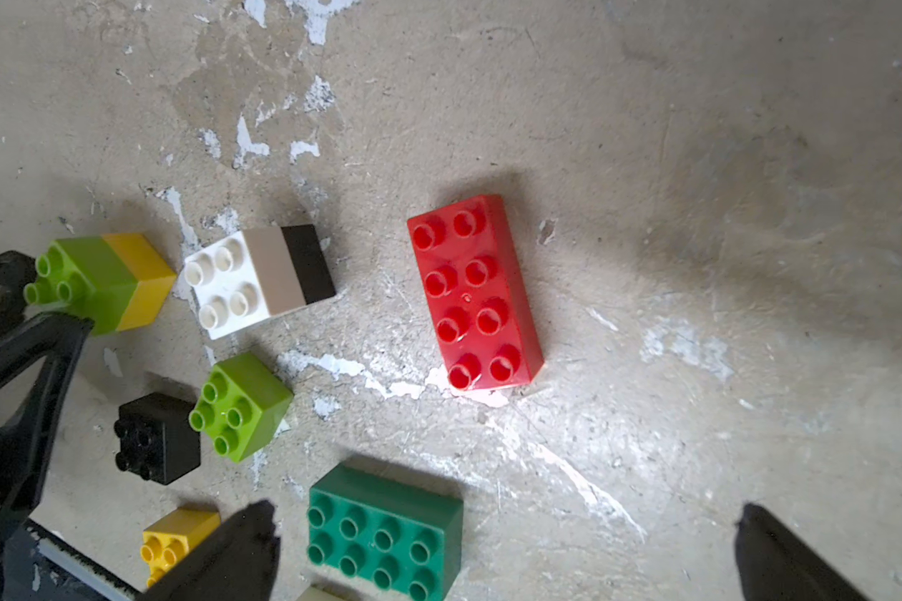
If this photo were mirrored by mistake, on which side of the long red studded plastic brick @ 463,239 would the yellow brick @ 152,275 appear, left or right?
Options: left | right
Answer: right
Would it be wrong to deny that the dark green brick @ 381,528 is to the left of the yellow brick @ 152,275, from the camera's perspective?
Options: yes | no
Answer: no
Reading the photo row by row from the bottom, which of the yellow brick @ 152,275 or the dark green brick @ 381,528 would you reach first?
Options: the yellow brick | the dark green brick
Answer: the dark green brick
